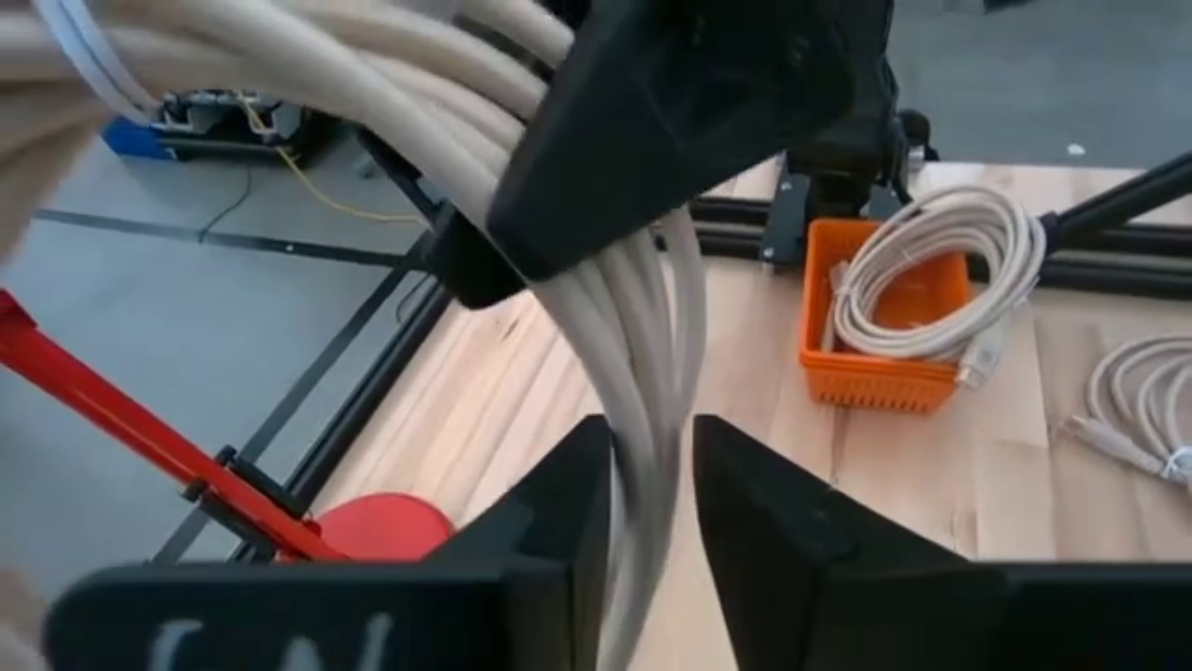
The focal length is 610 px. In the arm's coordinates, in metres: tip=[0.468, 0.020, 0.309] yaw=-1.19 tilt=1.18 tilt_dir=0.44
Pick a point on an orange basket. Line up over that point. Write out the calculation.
Orange basket: pixel (859, 381)
Going straight down, the gripper lands at: (656, 446)
Error right in the image: about 0.139 m
Error up in the image: about 0.232 m
Image right, in the arm's axes = (cos(yaw), sin(yaw)) = (cos(-1.19), sin(-1.19)) = (0.372, -0.928)
Image up, in the arm's axes = (-sin(yaw), cos(yaw)) = (0.928, 0.372)
Move = error right * image right + error up * image up = 0.139 * (0.372, -0.928) + 0.232 * (0.928, 0.372) = (0.267, -0.043) m
Target = tip + move = (0.468, 0.020) + (0.267, -0.043) = (0.735, -0.023) m
Length of the move = sqrt(0.267^2 + (-0.043)^2) = 0.270 m
Lined up already (within 0.02 m)? 0.270 >= 0.02, so no
